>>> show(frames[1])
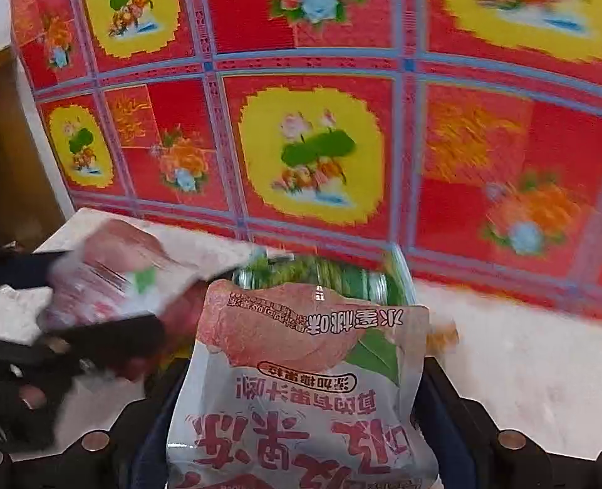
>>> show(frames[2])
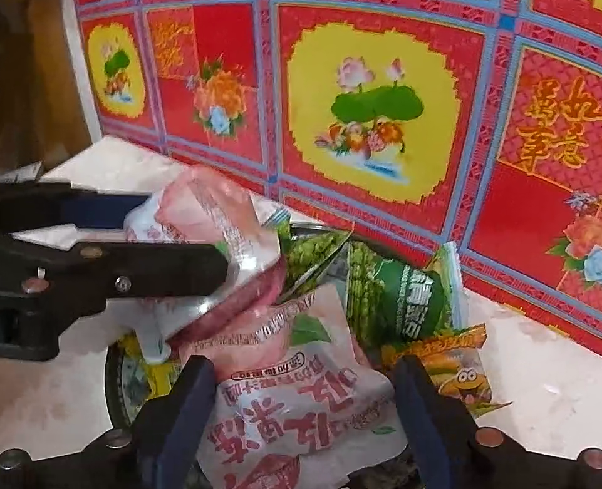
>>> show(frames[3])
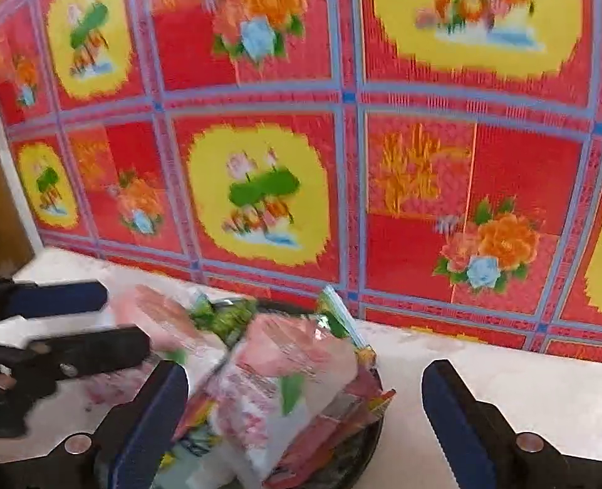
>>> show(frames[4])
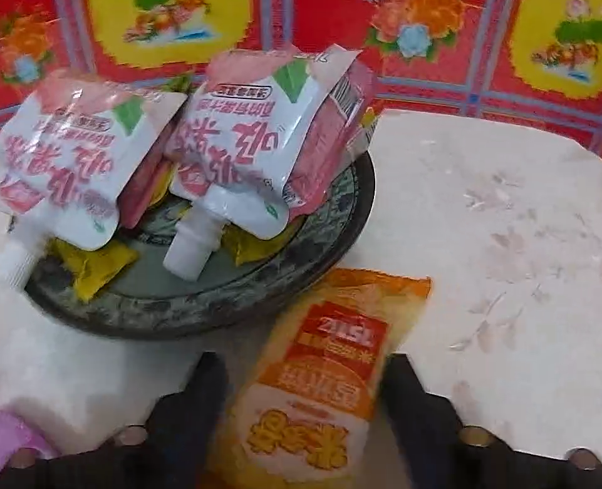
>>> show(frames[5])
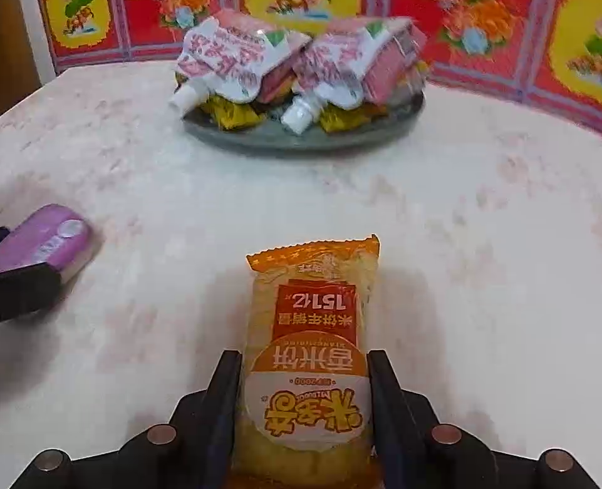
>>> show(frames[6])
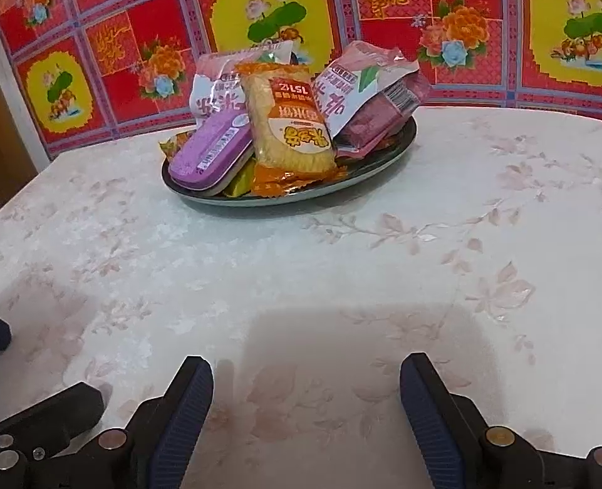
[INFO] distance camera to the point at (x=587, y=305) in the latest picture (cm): 12
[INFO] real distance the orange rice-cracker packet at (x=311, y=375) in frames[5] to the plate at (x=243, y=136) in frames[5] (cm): 15
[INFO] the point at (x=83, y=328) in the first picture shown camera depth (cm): 12
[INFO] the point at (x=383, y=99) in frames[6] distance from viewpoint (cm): 19
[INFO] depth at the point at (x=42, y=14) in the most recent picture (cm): 32
